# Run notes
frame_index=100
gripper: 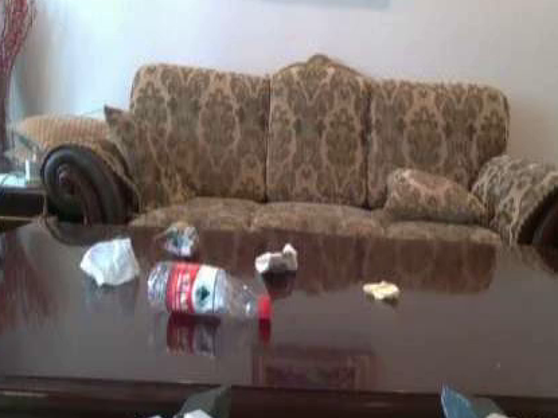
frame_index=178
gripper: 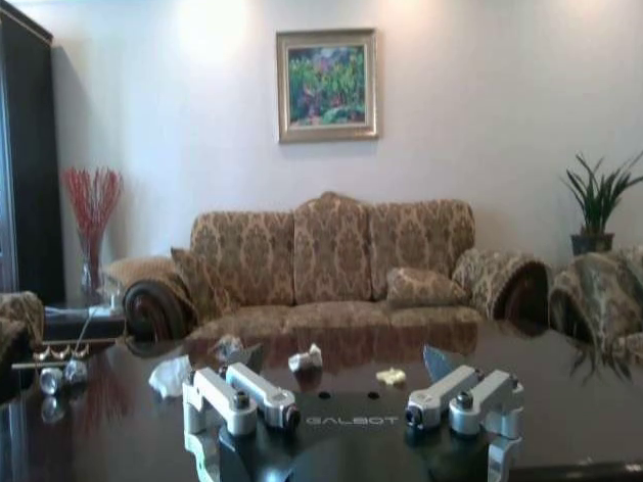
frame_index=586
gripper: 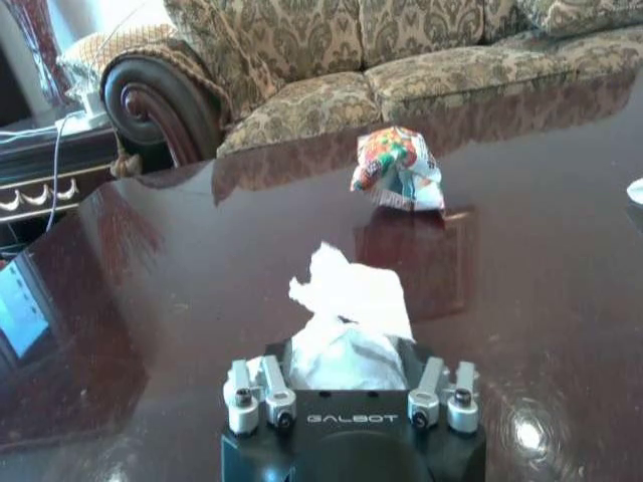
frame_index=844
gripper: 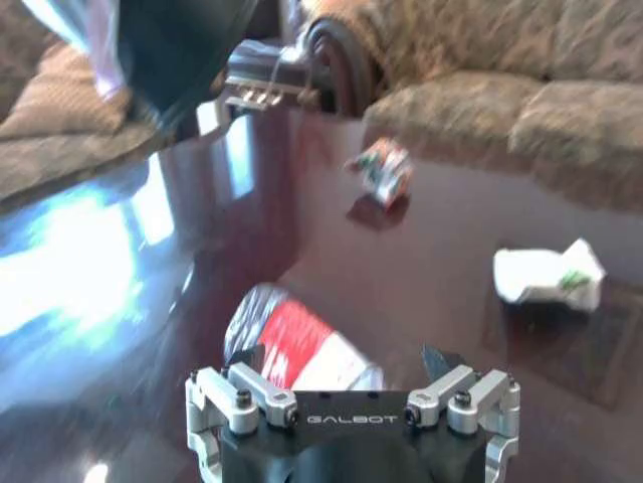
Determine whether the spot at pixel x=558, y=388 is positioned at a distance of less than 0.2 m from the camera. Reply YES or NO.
NO
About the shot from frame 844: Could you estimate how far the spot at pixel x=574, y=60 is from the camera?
Approximately 1.25 m
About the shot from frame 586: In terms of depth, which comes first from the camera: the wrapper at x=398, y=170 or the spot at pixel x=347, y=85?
The wrapper at x=398, y=170
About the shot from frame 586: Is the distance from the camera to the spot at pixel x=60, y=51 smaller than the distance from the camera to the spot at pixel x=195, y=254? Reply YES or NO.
NO
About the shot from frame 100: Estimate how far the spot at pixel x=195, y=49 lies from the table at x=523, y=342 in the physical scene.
Approximately 2.29 m
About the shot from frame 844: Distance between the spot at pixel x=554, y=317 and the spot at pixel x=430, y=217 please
Approximately 0.20 m
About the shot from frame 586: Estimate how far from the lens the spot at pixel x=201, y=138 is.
Approximately 1.05 m
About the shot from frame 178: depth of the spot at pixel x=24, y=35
Approximately 2.42 m
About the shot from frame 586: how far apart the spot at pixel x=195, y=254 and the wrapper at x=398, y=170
Approximately 0.23 m
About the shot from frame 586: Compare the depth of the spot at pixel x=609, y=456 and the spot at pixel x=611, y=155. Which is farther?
The spot at pixel x=611, y=155
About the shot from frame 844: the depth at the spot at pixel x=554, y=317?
Approximately 0.35 m
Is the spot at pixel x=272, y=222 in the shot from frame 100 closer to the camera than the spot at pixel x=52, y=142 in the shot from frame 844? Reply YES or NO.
NO
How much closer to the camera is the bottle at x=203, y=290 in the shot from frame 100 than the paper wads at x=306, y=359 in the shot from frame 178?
0.18 m
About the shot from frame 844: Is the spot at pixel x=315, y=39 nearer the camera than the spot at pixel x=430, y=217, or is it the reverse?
The spot at pixel x=430, y=217
